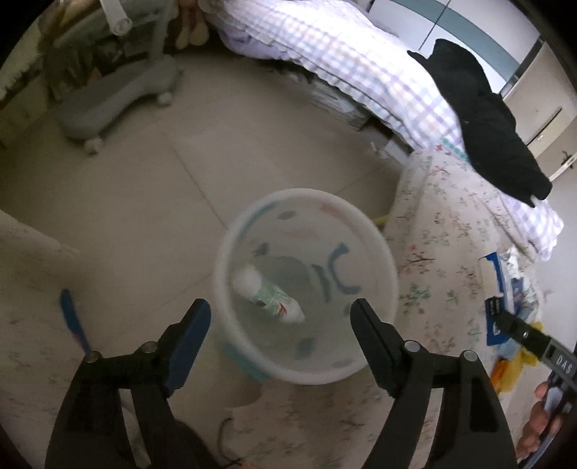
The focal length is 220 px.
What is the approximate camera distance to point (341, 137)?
0.734 metres

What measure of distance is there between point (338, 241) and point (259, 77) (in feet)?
3.072

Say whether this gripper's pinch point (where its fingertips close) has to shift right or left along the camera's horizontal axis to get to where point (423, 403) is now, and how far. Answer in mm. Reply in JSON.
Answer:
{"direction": "right", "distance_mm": 41}

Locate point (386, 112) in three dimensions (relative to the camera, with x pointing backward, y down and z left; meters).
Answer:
(-0.448, -0.335, -0.265)

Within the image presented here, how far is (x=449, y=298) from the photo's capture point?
0.652 feet

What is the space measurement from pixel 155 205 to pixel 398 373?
562mm

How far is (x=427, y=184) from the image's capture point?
0.289 metres

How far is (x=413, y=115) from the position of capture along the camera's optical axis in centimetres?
39.0

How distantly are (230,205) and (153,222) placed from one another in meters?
0.193

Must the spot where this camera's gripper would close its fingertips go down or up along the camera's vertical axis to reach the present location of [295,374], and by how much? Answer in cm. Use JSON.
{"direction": "down", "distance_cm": 6.7}

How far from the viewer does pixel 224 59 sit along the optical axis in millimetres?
827

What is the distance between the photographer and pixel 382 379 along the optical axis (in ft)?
0.218

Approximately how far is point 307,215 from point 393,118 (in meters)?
0.430

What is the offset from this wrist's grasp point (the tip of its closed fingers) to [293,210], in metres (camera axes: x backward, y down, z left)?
(-0.103, -0.070, -0.012)

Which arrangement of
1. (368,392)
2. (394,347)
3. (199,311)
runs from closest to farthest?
(394,347) → (199,311) → (368,392)

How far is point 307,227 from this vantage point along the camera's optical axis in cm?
26.7

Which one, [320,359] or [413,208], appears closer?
[320,359]

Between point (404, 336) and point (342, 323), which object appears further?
point (342, 323)

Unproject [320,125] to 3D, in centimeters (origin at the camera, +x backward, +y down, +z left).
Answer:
(-73.3, -43.7, -14.0)

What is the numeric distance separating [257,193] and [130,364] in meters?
0.524

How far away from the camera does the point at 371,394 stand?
154 mm

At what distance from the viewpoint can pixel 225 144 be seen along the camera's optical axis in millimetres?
594

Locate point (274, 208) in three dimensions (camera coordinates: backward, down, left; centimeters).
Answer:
(-21.2, -3.4, 0.8)

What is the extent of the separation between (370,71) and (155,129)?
0.651 m

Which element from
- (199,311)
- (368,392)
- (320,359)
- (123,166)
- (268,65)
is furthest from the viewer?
(268,65)

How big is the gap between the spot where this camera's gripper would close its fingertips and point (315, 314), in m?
0.211

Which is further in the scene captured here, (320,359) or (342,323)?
(342,323)
